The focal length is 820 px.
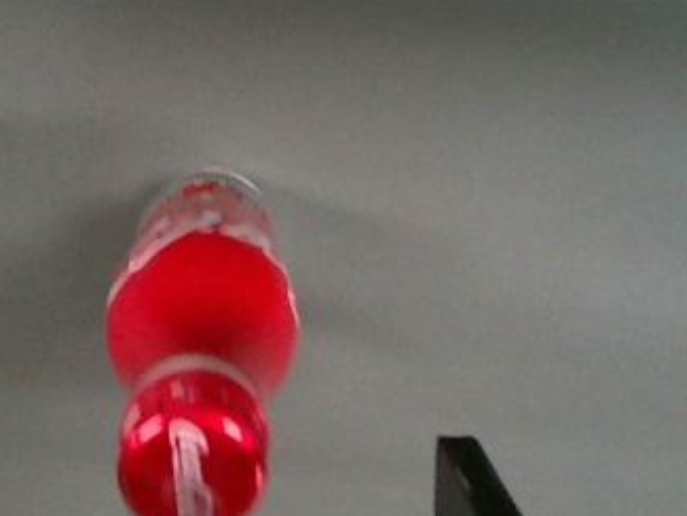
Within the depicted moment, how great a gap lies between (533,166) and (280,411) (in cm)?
14.1

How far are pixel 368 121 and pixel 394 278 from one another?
6.3 centimetres

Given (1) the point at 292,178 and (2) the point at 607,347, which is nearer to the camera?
(1) the point at 292,178

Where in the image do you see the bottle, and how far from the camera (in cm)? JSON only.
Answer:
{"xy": [197, 309], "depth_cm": 17.9}

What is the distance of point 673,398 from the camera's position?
0.36 meters

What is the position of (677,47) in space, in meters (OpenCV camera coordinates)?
(0.129, -0.083, 0.328)

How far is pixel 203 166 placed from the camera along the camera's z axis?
30.9 cm

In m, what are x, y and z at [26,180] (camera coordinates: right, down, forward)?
(-0.122, -0.029, 0.301)

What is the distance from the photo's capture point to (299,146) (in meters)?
0.31

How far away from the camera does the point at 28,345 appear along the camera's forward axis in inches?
12.43

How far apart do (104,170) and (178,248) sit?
0.13 m

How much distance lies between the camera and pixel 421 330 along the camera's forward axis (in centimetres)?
34.0

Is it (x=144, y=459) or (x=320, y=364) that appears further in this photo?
(x=320, y=364)

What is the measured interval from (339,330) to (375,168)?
0.220 feet

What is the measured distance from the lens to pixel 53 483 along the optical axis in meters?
0.33

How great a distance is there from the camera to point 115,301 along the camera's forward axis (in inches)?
7.69

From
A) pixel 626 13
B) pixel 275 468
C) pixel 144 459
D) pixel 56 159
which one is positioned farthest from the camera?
pixel 275 468

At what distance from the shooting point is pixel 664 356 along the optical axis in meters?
0.36
